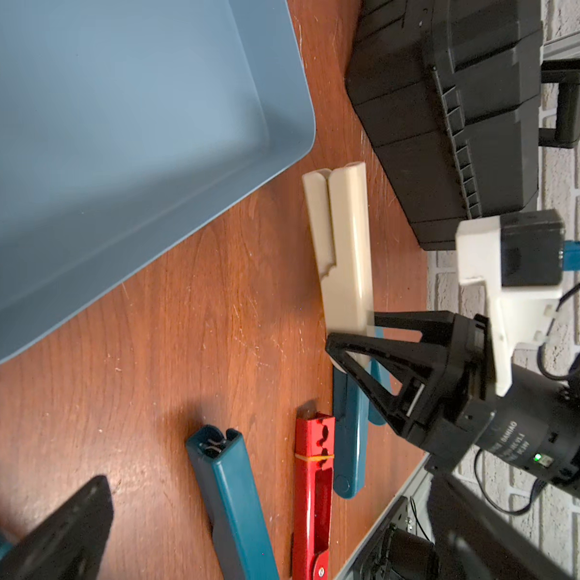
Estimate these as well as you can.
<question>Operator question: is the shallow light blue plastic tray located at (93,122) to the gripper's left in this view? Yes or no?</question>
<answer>yes</answer>
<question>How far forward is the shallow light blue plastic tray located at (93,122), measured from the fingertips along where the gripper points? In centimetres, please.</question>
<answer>12.4 centimetres along the approach axis.</answer>
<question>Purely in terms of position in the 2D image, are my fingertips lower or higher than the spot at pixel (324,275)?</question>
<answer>The fingertips are lower in the 2D image.</answer>
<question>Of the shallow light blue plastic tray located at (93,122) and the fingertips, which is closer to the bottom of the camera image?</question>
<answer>The fingertips are closer to the bottom edge than the shallow light blue plastic tray located at (93,122).</answer>
